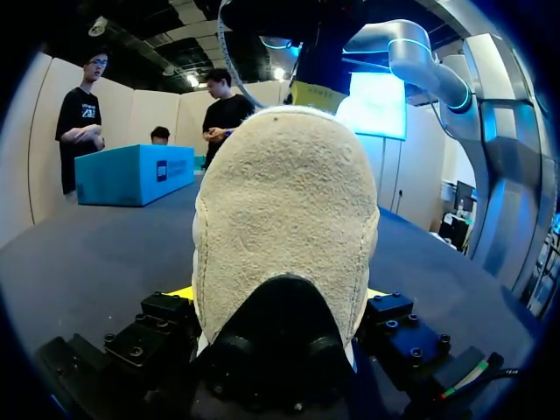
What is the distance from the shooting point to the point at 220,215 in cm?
6.4

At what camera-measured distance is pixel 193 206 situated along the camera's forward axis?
0.380 m

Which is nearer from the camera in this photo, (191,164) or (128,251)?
(128,251)

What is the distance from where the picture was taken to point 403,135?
119.6 centimetres

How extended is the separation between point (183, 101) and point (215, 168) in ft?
9.939

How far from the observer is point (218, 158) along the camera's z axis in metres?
0.065

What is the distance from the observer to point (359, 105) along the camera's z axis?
1.365m

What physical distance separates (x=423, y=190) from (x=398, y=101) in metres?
1.481

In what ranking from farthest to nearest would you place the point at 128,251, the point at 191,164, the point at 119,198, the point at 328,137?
the point at 191,164, the point at 119,198, the point at 128,251, the point at 328,137

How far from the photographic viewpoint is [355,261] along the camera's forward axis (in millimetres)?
65

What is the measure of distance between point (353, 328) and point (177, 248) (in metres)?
0.209

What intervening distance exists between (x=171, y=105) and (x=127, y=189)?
8.670 ft

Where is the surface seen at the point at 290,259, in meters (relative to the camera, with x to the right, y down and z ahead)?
(0.004, 0.016, 0.062)

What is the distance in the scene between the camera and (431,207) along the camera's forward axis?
2.051 m

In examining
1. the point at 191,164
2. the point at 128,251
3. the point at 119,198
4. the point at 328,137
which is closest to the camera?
the point at 328,137

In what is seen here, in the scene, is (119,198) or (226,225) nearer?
(226,225)

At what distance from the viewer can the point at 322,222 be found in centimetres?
6.3

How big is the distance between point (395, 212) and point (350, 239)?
8.647ft

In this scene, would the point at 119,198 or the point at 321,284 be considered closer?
the point at 321,284

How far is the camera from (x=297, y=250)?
0.204 feet

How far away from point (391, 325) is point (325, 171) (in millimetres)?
74

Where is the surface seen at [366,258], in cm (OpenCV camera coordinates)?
(3.5, 1.8, 6.6)

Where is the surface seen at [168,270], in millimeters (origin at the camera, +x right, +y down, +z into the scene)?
(-111, 57, 157)
